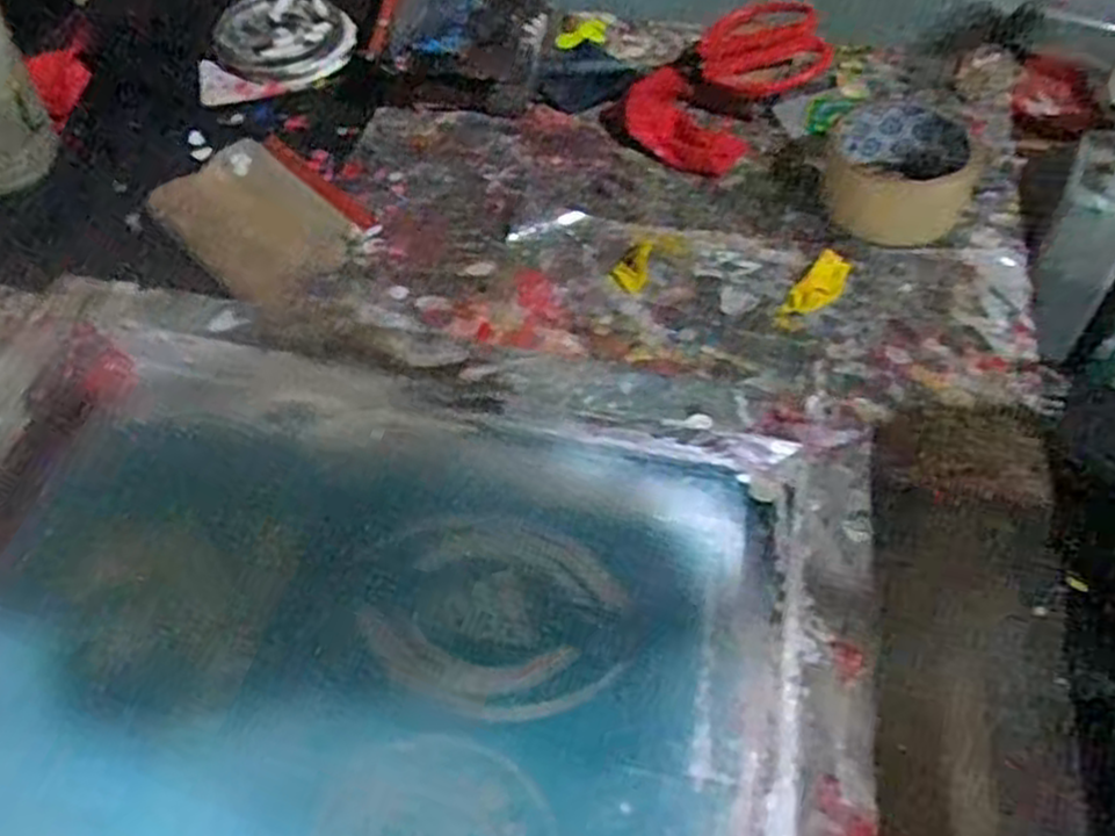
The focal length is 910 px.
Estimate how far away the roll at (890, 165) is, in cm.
58.6
